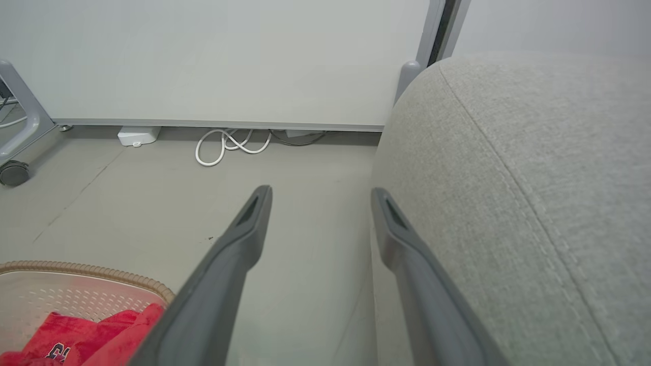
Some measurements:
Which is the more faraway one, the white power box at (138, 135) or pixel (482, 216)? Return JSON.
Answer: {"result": "white power box at (138, 135)"}
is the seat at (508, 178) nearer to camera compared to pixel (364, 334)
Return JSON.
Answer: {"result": true}
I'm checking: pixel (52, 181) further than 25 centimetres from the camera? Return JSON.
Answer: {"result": true}
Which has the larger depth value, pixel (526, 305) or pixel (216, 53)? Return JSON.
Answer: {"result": "pixel (216, 53)"}
